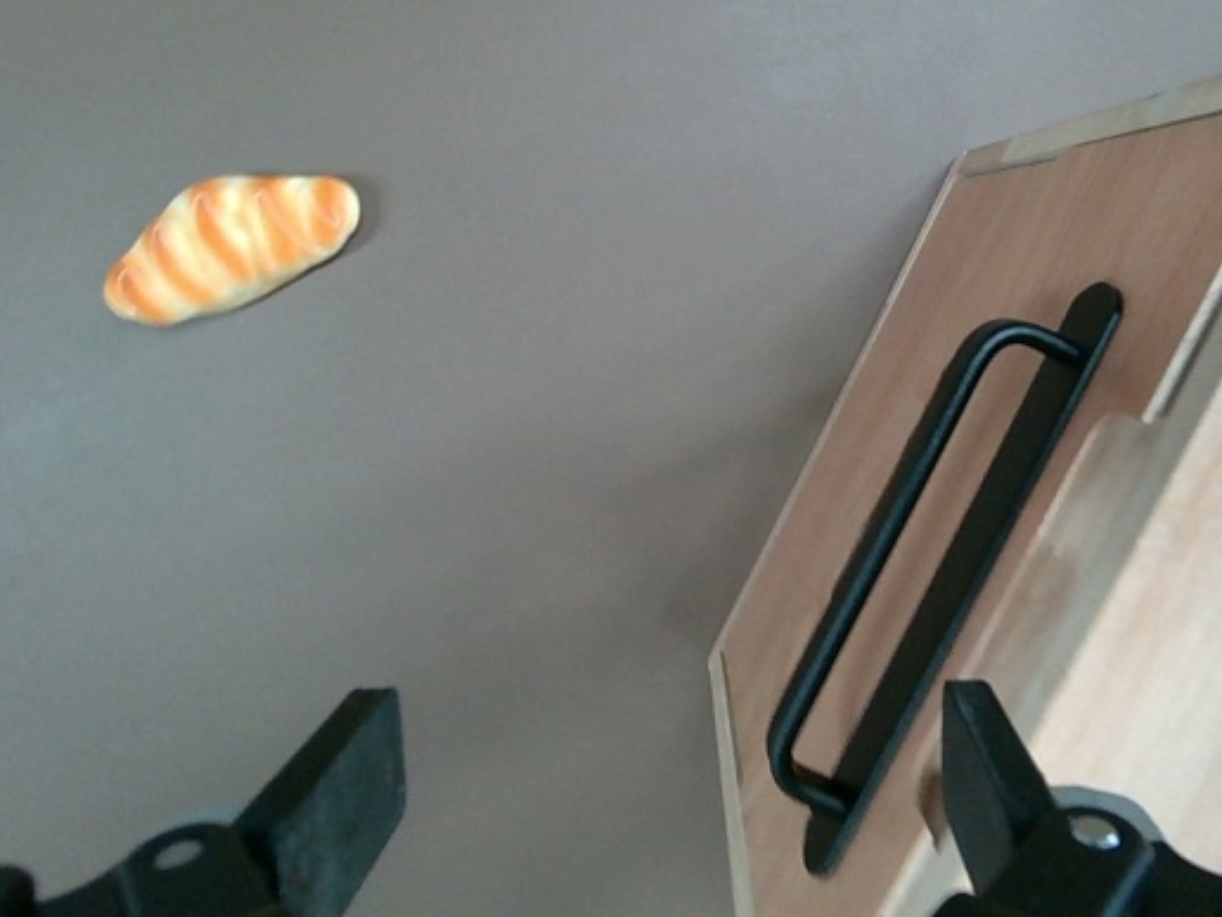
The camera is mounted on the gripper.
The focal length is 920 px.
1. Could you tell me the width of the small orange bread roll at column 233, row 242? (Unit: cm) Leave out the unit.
6.5
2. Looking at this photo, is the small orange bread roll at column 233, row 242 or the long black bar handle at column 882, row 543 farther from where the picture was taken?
small orange bread roll
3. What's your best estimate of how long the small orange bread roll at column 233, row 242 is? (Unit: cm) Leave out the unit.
13.7
